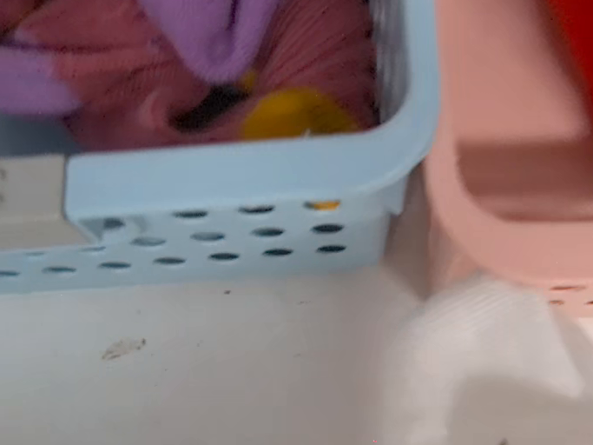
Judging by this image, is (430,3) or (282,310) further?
(282,310)

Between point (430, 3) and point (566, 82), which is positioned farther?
point (566, 82)

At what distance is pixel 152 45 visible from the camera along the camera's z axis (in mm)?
163

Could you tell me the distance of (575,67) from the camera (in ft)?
0.65

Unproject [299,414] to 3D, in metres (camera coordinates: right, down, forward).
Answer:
(0.001, 0.053, 0.168)

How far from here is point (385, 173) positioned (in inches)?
3.96

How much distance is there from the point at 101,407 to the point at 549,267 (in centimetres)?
13.6

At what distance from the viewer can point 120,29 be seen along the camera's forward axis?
171 millimetres

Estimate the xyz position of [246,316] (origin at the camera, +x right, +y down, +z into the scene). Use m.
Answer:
(-0.014, 0.028, 0.182)

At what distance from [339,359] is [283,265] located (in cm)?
3.1

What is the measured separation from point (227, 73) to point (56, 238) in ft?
0.20

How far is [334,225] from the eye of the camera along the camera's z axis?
147mm

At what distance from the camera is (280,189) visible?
102 mm

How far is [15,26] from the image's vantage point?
194 millimetres

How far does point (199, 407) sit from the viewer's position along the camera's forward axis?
0.566 feet

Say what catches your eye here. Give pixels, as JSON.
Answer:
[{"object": "plain white sock", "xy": [506, 444]}]

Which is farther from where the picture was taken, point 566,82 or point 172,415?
point 566,82

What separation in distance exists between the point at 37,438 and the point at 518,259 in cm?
14.7
